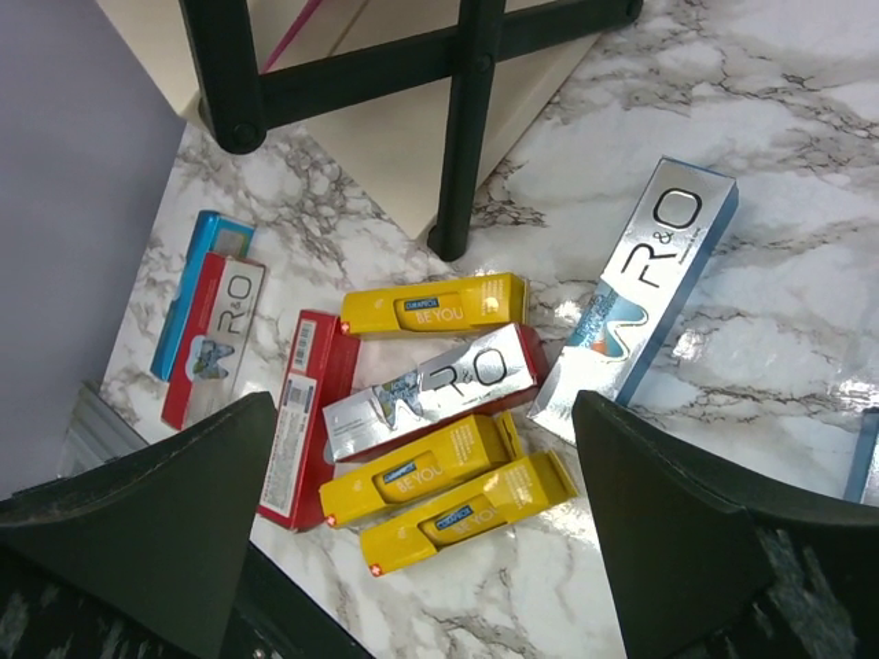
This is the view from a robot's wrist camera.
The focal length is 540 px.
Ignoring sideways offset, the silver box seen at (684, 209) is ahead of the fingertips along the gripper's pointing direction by 0.181 meters.
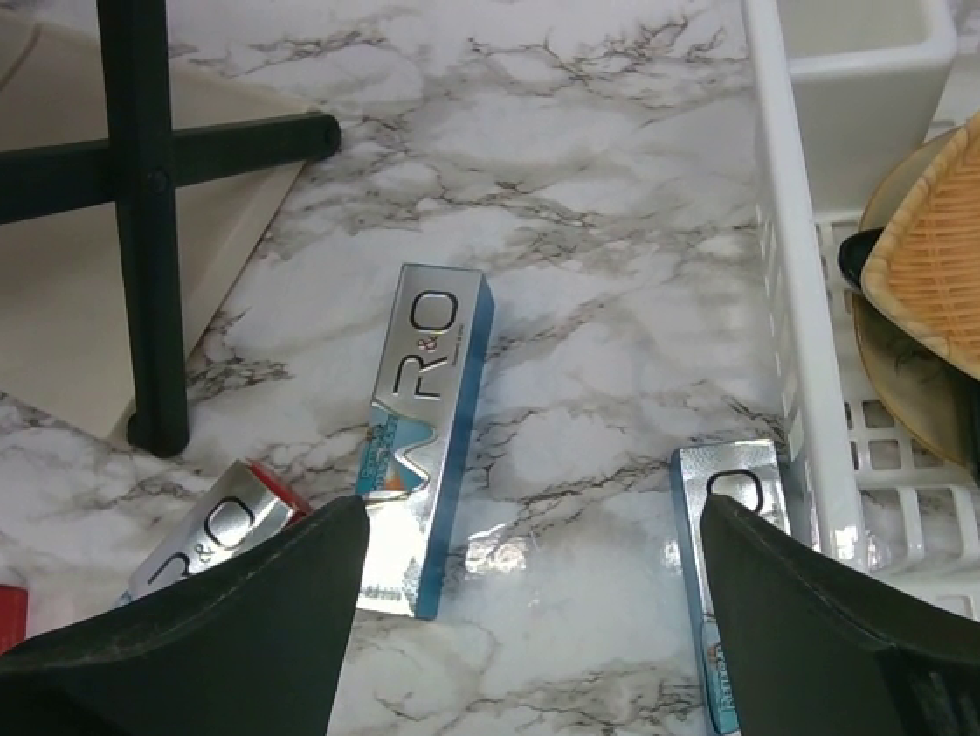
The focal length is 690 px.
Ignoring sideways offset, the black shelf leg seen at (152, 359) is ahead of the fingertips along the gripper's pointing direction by 0.179 meters.
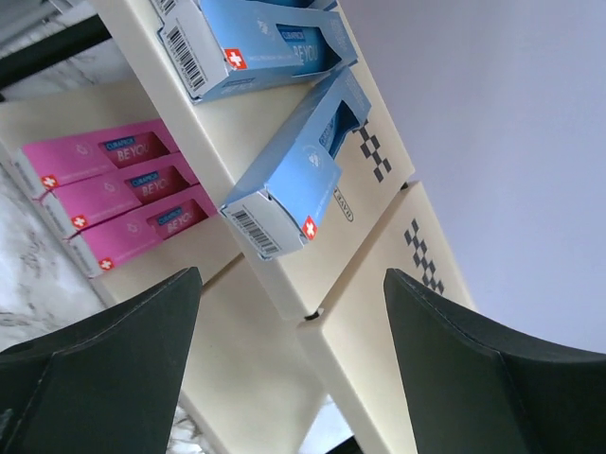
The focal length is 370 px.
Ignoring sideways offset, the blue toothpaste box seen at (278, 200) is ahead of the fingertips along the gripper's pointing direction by 0.034 meters.
